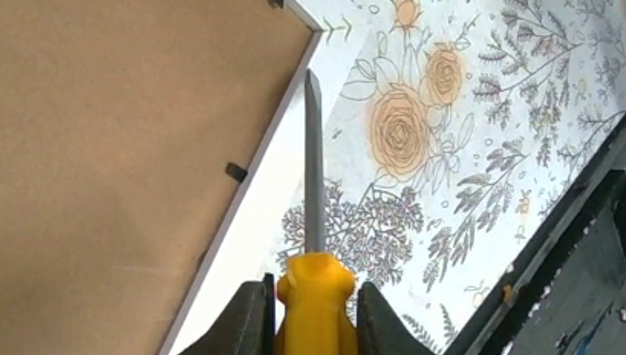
The spot at (348, 153) appears at a camera distance of 10.7 inches.
In terms of distance to the camera, between the spot at (570, 198) and the spot at (112, 104) the larger belongs to the spot at (570, 198).
The depth of the spot at (611, 334) is 17.1 inches.
Judging by eye, the spot at (475, 276) is 13.2 inches from the camera.
Judging by eye, the spot at (92, 89) is 7.1 inches from the camera.
